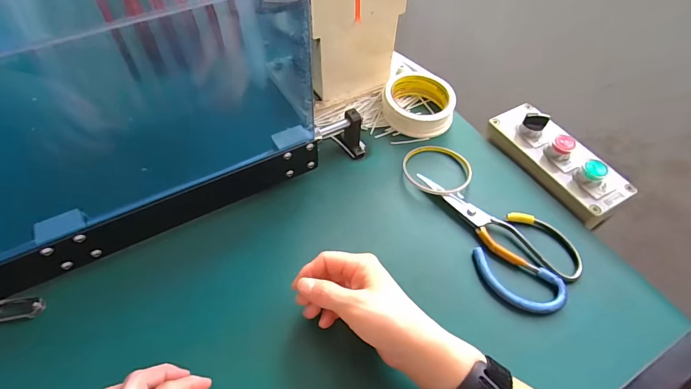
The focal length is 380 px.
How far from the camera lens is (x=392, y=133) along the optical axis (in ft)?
1.674

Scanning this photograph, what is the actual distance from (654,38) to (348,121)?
2.446ft

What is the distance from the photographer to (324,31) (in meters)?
0.446

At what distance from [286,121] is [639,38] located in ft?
2.665

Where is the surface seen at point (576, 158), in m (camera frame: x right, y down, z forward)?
(0.279, -0.044, 0.464)

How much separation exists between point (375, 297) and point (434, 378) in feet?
0.231

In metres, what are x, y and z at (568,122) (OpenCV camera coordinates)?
(0.635, -0.204, 1.092)

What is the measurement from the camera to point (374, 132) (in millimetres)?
505

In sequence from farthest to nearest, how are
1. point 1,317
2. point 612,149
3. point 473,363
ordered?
point 612,149, point 1,317, point 473,363

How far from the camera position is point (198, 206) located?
428 mm

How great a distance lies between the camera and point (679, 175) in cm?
90.8

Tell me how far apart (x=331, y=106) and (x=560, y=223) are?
314 mm

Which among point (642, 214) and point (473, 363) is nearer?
point (473, 363)

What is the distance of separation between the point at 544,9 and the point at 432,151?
848mm

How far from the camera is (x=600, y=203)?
437 mm

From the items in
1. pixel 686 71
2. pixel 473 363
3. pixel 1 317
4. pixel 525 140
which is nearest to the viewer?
pixel 473 363

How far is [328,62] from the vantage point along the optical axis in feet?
1.573

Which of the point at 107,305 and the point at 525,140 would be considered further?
the point at 525,140

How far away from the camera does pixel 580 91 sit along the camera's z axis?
102.1 centimetres

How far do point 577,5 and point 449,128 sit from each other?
734 mm

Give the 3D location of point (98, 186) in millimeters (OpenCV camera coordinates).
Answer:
(-289, -10, 449)

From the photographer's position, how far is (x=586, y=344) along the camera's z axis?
356mm

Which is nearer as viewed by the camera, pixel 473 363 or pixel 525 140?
pixel 473 363
